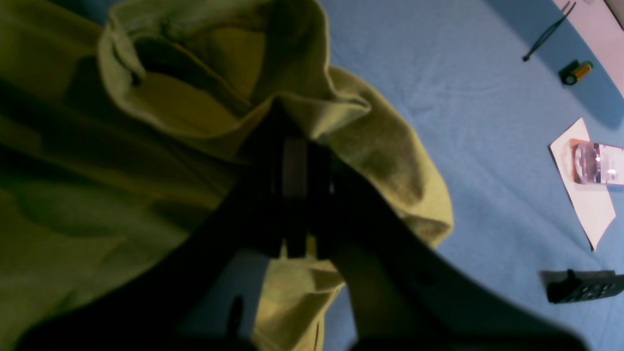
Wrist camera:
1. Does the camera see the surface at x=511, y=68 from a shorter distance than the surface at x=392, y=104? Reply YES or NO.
NO.
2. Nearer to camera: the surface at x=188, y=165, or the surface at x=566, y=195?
The surface at x=188, y=165.
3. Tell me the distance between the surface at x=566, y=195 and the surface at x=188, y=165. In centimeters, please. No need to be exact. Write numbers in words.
Forty centimetres.
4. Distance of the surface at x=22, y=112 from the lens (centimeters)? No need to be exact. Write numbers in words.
Thirteen centimetres.
